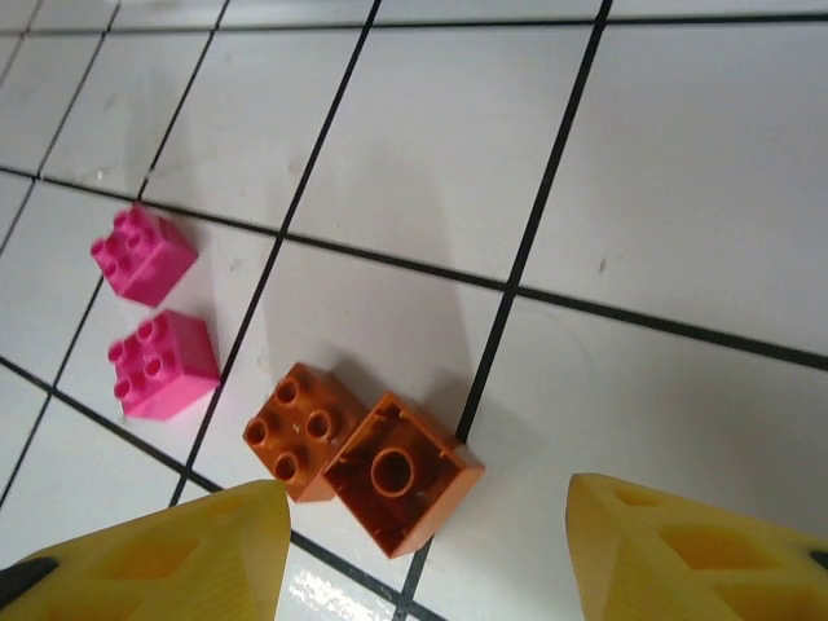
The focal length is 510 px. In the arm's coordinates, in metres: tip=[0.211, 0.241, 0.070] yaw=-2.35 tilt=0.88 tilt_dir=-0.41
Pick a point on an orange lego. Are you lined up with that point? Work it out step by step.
Orange lego: at (404, 472)
Going straight down, the gripper lands at: (509, 501)
Gap right in the picture ≈ -0.027 m
Gap up in the picture ≈ 0.009 m
Picture right, in the arm's axes = (cos(yaw), sin(yaw)) = (cos(-2.35), sin(-2.35)) = (-0.703, -0.711)
Picture up, in the arm's axes = (-sin(yaw), cos(yaw)) = (0.711, -0.703)
Move = gap right × picture right + gap up × picture up = -0.027 × (-0.703, -0.711) + 0.009 × (0.711, -0.703) = (0.025, 0.013) m
Goal = tip + move = (0.211, 0.241) + (0.025, 0.013) = (0.236, 0.254) m
Length of the move = √(0.025² + 0.013²) = 0.028 m
Lined up (within 0.02 m)? 0.028 ≥ 0.02, so no
